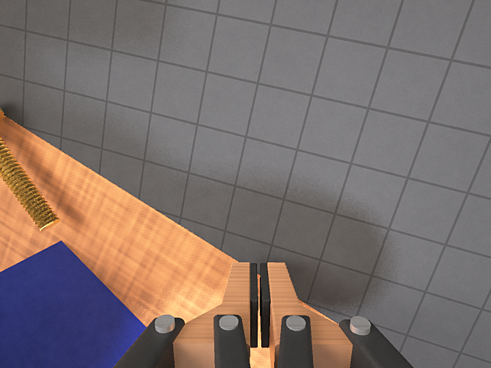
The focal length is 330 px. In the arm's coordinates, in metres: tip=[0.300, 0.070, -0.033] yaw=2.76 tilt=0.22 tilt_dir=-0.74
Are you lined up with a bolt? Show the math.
Bolt: pixel (24, 188)
Where the gripper would land: (263, 269)
Error right in the picture ≈ -0.087 m
Error up in the picture ≈ 0.029 m
Picture right, in the arm's axes = (cos(yaw), sin(yaw)) = (cos(2.76), sin(2.76)) = (-0.928, 0.372)
Picture up, in the arm's axes = (-sin(yaw), cos(yaw)) = (-0.372, -0.928)
Move = error right * picture right + error up * picture up = -0.087 * (-0.928, 0.372) + 0.029 * (-0.372, -0.928) = (0.070, -0.059) m
Goal = tip + move = (0.300, 0.070) + (0.070, -0.059) = (0.370, 0.011) m
Distance to move = sqrt(0.070^2 + (-0.059)^2) = 0.092 m
Lined up (within 0.02 m)? 0.092 >= 0.02, so no
